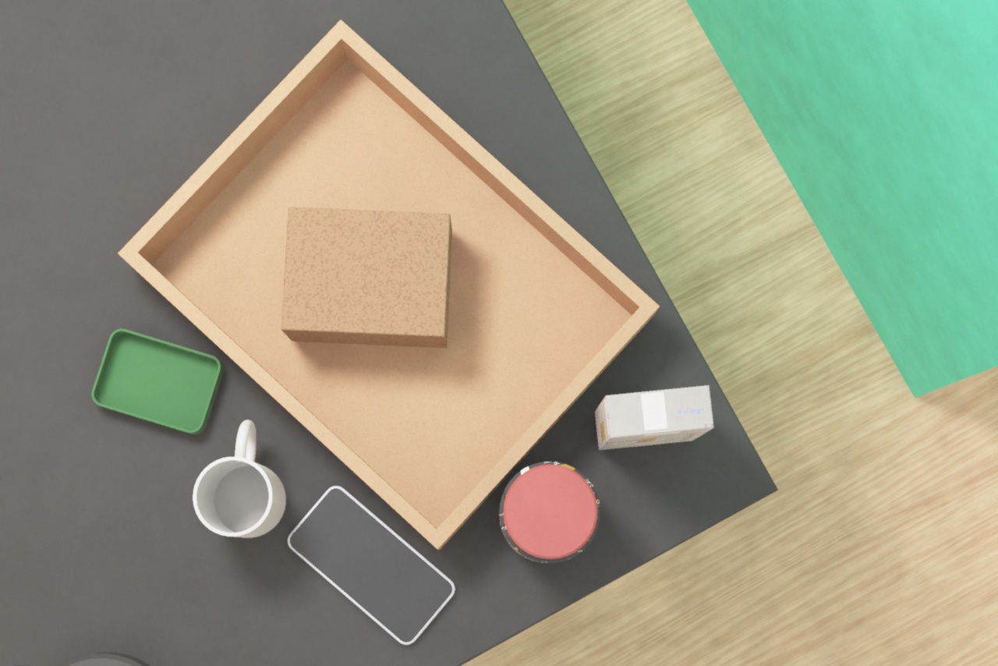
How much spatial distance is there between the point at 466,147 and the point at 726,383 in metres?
0.877

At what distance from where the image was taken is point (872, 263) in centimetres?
233.4

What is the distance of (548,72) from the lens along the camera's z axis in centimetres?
252.6

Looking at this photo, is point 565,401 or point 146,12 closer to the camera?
point 565,401

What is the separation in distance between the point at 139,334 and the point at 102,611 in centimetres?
26.2

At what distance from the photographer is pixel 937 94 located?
1.806m

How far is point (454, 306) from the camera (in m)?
1.754

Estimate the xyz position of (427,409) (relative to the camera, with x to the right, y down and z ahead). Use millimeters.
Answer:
(-68, 73, 1742)

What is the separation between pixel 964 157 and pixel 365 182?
0.595 meters

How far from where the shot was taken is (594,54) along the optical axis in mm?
2529

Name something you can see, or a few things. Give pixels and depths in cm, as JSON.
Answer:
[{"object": "mug", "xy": [239, 492], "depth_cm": 173.0}, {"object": "tray", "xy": [157, 381], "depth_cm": 174.4}]

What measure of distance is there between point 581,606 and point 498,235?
821 mm

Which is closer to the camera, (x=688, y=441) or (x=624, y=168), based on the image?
(x=688, y=441)

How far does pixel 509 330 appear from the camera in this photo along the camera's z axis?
1.751 metres

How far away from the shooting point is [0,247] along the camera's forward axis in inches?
69.40

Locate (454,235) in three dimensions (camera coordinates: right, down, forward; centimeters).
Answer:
(-4.3, -9.3, 176.2)

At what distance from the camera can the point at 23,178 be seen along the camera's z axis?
177.1cm
